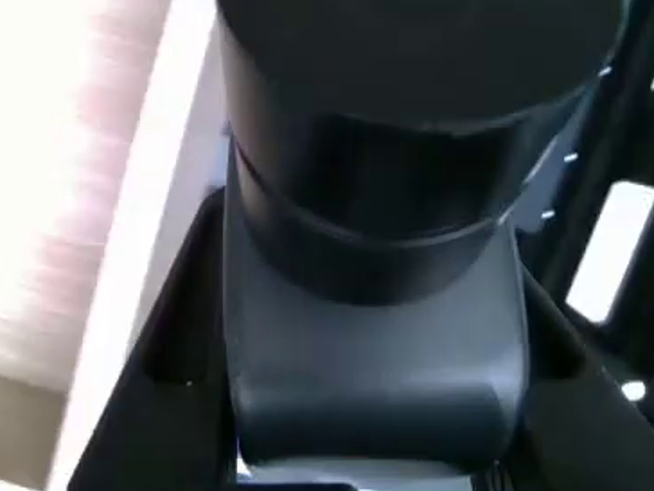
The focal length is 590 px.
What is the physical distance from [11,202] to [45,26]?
161 millimetres

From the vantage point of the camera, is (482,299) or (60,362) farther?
(60,362)

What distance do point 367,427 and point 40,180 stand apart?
52.1 cm

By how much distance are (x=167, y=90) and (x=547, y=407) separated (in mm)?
336

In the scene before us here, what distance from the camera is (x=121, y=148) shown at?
0.508m

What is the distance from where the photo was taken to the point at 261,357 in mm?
75

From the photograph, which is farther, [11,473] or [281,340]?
[11,473]

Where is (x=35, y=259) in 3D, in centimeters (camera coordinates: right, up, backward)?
(-27.2, -1.3, -52.9)

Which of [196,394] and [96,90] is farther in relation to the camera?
[96,90]

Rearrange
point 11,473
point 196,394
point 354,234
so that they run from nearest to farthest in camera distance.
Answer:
point 354,234 < point 196,394 < point 11,473

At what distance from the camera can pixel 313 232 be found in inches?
2.47

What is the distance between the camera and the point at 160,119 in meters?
0.373

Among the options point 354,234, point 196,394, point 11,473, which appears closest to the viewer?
point 354,234

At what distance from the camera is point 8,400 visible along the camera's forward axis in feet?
1.733

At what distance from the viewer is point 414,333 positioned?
76mm

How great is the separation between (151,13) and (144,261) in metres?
0.232

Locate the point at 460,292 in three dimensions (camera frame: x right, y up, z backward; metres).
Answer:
(0.017, -0.006, -0.078)

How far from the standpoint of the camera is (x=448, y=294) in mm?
78

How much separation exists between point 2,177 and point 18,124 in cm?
5.1

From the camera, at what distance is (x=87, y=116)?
0.504m

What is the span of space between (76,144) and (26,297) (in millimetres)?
155

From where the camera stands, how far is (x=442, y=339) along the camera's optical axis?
7.6cm

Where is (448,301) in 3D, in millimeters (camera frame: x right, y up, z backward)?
(16, -7, -78)
